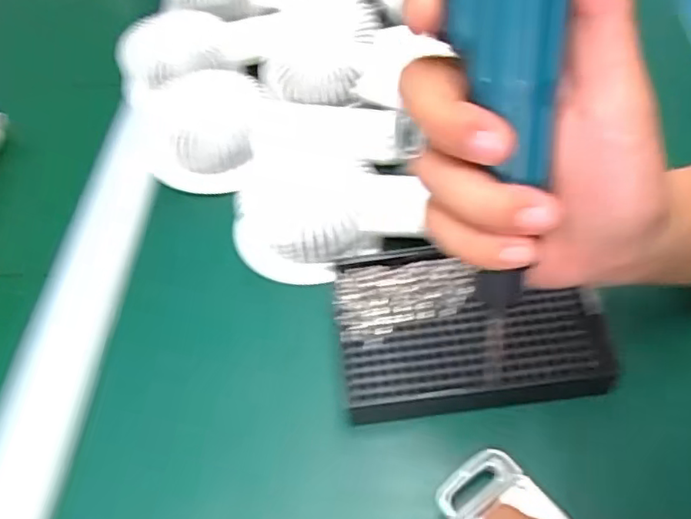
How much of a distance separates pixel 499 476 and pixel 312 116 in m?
0.26

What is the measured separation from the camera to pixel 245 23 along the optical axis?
0.47 metres

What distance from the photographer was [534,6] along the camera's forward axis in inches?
7.66

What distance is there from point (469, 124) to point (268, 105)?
0.24 m

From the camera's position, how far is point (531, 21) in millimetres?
196

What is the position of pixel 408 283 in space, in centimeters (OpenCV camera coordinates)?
(3.6, 1.4, 34.0)

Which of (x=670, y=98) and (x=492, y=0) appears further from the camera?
(x=670, y=98)

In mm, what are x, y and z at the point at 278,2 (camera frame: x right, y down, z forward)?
(-53, -205, 483)

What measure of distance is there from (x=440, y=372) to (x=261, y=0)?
341 mm

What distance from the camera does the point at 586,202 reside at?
0.714 ft

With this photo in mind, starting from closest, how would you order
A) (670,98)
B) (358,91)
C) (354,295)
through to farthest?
(354,295) < (358,91) < (670,98)

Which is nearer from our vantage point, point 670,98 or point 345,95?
point 345,95

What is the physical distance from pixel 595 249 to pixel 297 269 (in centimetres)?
17.9

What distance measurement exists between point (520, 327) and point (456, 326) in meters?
0.03

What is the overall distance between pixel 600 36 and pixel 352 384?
19.3cm

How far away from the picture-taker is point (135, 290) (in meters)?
0.55

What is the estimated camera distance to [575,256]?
23.7cm

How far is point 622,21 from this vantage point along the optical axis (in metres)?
0.19

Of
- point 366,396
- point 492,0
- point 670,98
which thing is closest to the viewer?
point 492,0

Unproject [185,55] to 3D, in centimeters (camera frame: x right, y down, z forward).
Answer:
(-11.9, -15.3, 45.2)

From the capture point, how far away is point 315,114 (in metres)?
0.41

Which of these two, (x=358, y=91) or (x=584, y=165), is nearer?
(x=584, y=165)

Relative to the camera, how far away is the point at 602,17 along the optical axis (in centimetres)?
19.4
